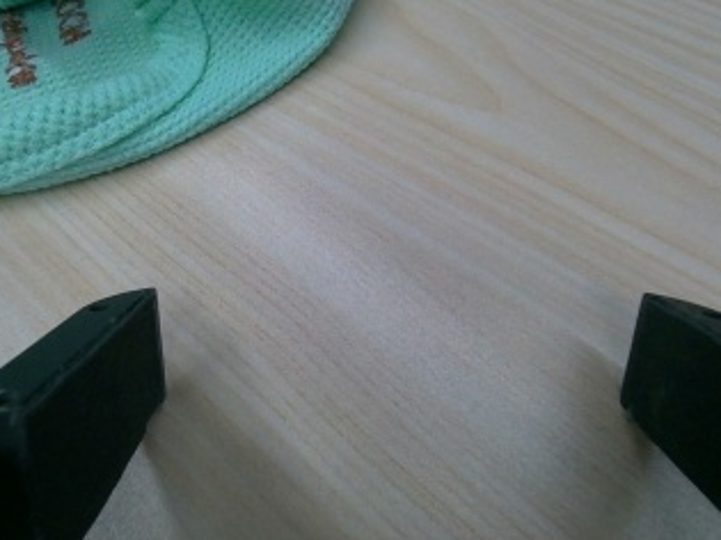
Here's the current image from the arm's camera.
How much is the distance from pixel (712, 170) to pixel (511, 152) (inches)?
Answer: 2.0
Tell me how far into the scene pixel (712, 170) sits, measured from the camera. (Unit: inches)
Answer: 5.0
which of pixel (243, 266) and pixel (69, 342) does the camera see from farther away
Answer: pixel (243, 266)
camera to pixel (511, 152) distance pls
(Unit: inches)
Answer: 5.1
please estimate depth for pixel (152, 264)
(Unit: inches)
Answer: 4.3
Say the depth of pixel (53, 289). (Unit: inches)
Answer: 4.2
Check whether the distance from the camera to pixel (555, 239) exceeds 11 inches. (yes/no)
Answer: No
